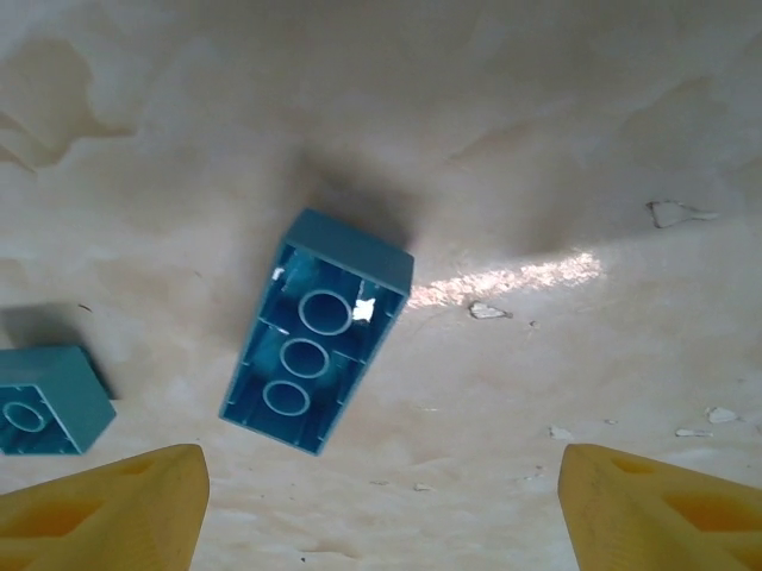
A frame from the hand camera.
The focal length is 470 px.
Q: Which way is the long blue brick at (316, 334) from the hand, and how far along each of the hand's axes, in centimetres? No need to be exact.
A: The displacement from the fingertips to the long blue brick at (316, 334) in the end-effector frame is 2cm left, 1cm up and 3cm forward.
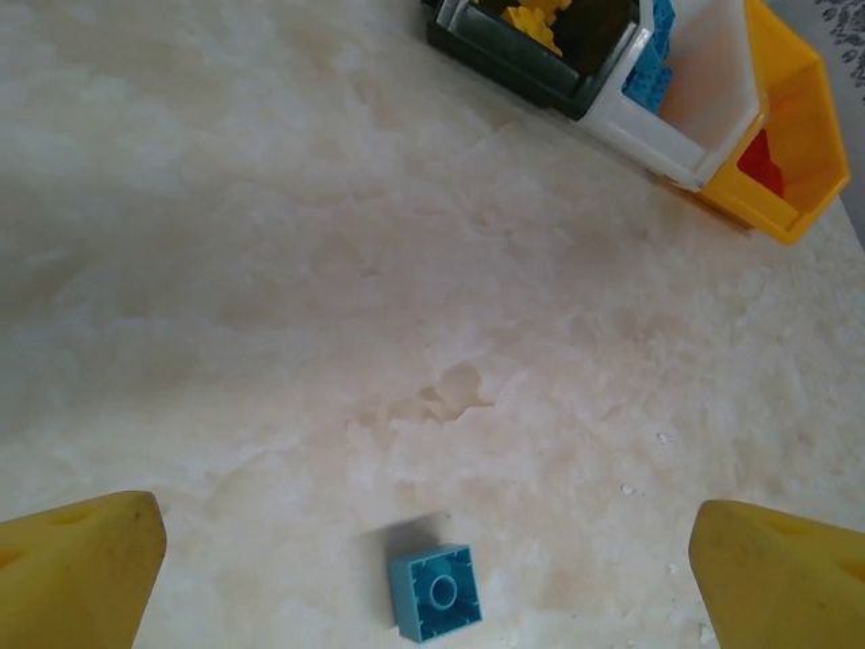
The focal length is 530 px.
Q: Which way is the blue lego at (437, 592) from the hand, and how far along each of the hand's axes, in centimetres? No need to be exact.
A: The displacement from the fingertips to the blue lego at (437, 592) in the end-effector frame is 0cm right, 13cm down and 8cm forward.
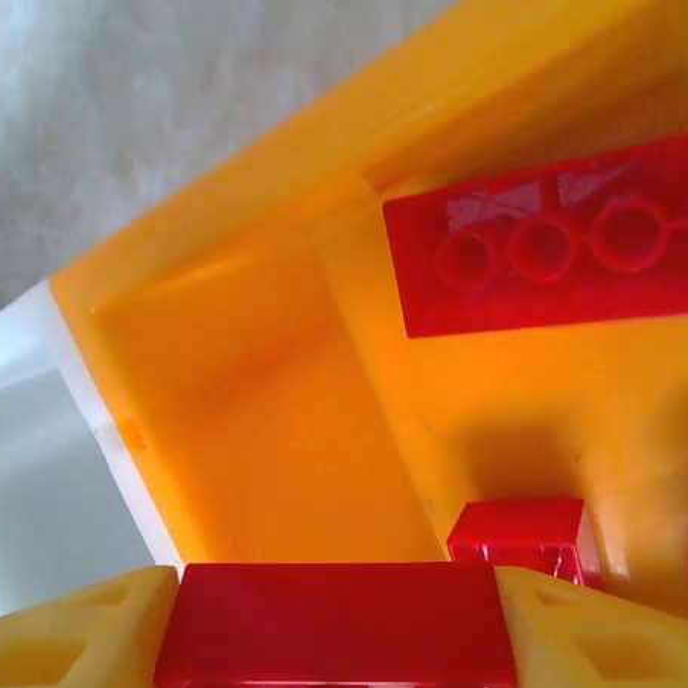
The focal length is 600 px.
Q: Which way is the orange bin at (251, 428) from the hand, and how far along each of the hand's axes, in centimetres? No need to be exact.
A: The displacement from the fingertips to the orange bin at (251, 428) in the end-effector frame is 2cm left, 0cm up and 4cm forward.
